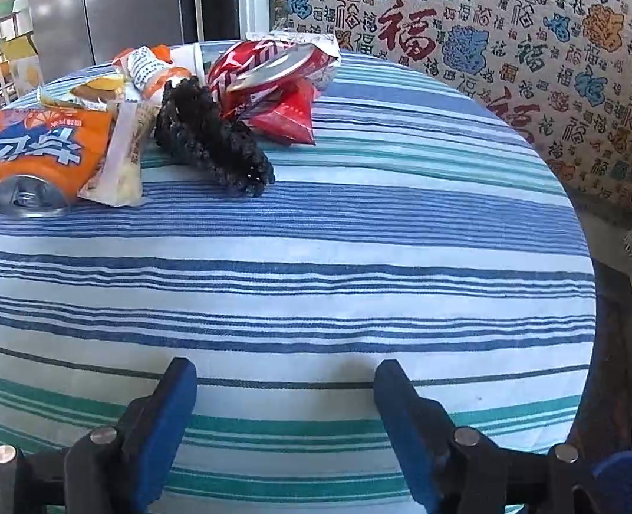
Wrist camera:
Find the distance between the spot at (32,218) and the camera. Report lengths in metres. approximately 0.171 metres
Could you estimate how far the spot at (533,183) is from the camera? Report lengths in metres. approximately 0.242 metres
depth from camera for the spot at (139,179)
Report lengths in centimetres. approximately 18.1 centimetres
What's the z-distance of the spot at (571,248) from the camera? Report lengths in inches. approximately 7.6 inches
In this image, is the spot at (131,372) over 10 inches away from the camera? no
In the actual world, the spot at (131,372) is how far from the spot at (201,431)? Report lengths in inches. approximately 1.4 inches
